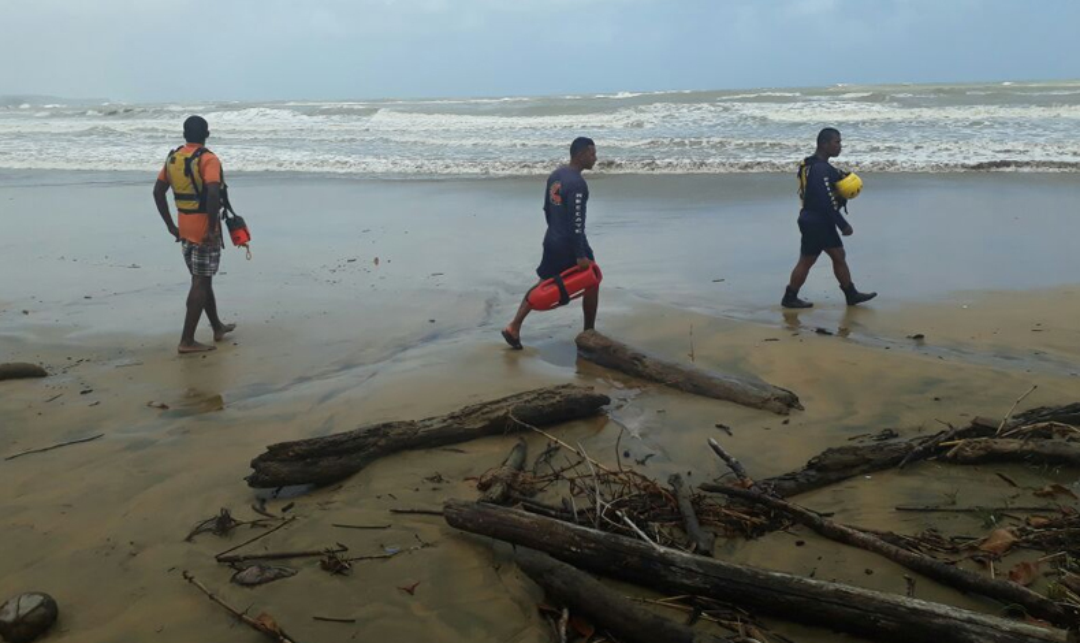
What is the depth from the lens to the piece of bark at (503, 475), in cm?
402.0
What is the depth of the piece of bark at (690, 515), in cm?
342.0
